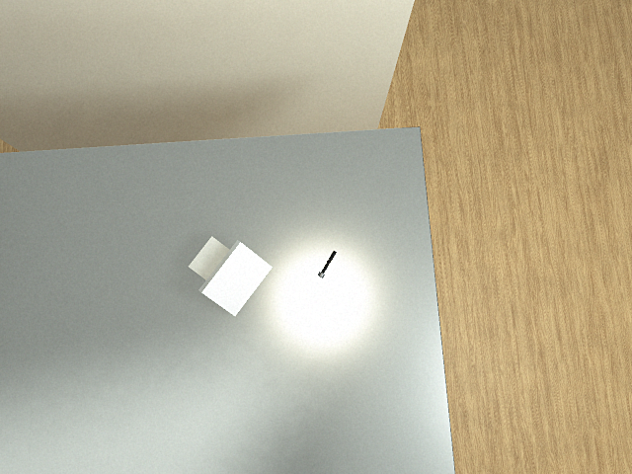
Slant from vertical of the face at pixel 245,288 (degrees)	58
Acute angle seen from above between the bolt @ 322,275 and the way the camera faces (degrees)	31
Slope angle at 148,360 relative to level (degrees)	0
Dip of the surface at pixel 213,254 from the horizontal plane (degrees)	0
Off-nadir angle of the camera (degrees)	10
